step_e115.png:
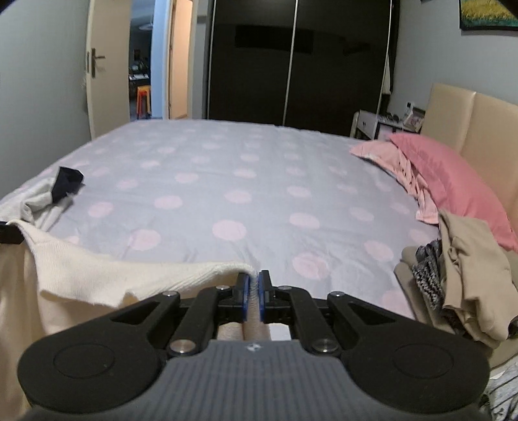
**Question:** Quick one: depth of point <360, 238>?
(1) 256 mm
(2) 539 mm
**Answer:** 2

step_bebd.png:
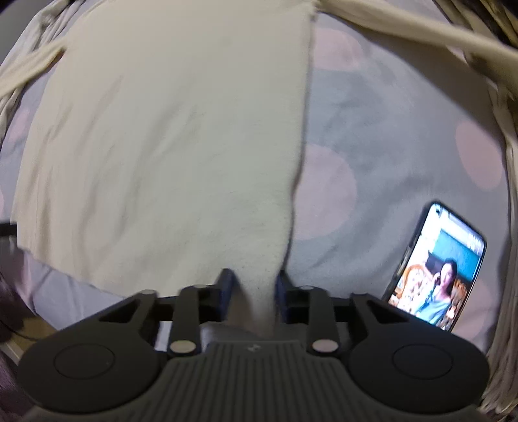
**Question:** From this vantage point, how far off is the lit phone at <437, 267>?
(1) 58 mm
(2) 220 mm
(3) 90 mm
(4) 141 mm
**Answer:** 4

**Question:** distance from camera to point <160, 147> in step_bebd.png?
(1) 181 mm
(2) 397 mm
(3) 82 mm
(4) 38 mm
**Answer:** 1

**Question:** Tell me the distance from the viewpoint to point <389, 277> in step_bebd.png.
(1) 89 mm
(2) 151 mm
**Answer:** 2

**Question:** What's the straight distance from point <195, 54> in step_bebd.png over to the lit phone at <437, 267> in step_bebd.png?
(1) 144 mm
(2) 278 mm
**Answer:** 2

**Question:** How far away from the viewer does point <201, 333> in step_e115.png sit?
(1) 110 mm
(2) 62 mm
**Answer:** 2

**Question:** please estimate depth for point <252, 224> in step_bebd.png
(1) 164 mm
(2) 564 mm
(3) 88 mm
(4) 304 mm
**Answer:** 1

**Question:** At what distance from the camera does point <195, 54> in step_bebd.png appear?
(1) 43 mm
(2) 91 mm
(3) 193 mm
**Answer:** 3

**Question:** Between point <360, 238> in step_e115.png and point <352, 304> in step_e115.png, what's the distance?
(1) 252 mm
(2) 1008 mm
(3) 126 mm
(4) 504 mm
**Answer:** 4

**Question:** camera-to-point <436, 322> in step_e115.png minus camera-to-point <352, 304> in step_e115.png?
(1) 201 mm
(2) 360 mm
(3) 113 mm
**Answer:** 1

